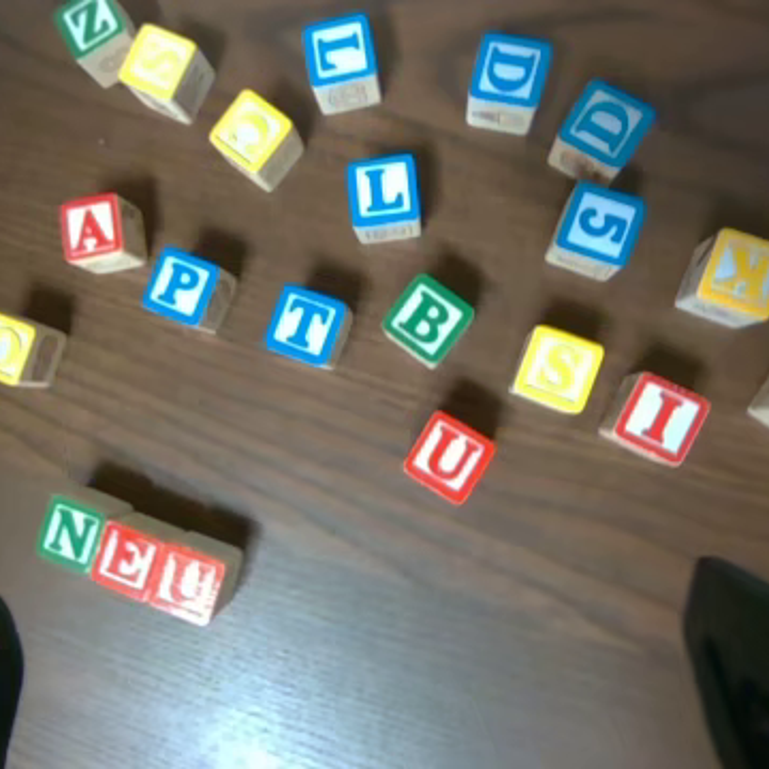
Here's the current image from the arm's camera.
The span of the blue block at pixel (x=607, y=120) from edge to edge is 3.1 cm.
